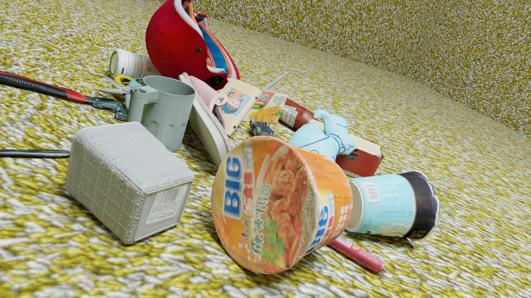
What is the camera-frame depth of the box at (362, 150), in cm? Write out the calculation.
Edges: (308, 122), (381, 152)
Physical size parallel to the image plane ≈ 16.6 cm
Size in pixels = sqrt((381 - 308)^2 + (152 - 122)^2) = 79 px
Focal length ≈ 380 px
Depth = focal length * physical size / size in pixels = 380 * 16.6 / 79 = 79.8 cm
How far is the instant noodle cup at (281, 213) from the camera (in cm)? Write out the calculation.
Edges: (211, 204), (352, 204)
Physical size parallel to the image plane ≈ 16.9 cm
Size in pixels = 352 - 211 = 141 px
Depth = focal length * physical size / size in pixels = 380 * 16.9 / 141 = 45.5 cm
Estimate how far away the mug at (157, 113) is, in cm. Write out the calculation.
Edges: (187, 84), (168, 150)
Physical size parallel to the image plane ≈ 10.8 cm
Size in pixels = sqrt((187 - 168)^2 + (150 - 84)^2) = 69 px
Depth = focal length * physical size / size in pixels = 380 * 10.8 / 69 = 59.5 cm
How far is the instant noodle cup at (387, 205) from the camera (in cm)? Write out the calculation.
Edges: (352, 205), (439, 205)
Physical size parallel to the image plane ≈ 13.2 cm
Size in pixels = 439 - 352 = 87 px
Depth = focal length * physical size / size in pixels = 380 * 13.2 / 87 = 57.7 cm
